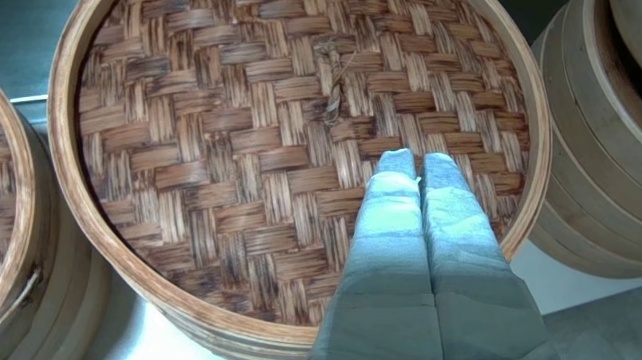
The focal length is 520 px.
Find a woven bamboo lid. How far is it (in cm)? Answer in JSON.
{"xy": [283, 49], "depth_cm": 28.0}
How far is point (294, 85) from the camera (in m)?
0.273
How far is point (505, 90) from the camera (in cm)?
31.2
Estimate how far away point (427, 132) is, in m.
0.282
